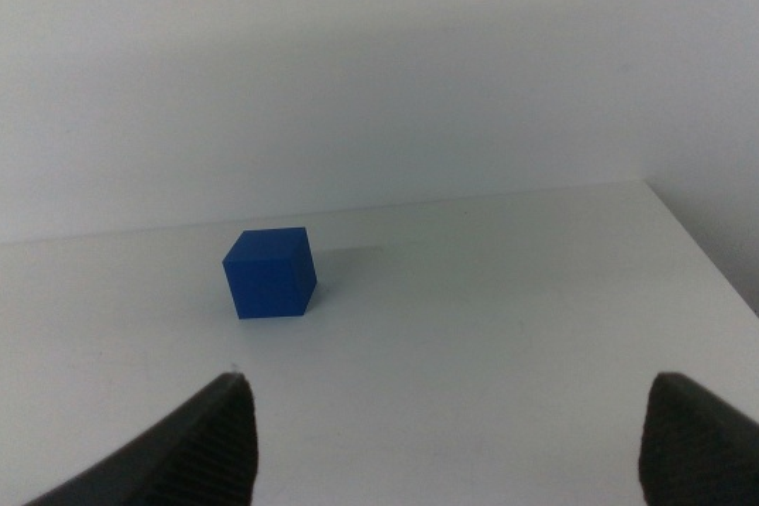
the blue cube grip opening: 70 millimetres
the blue cube depth: 464 millimetres
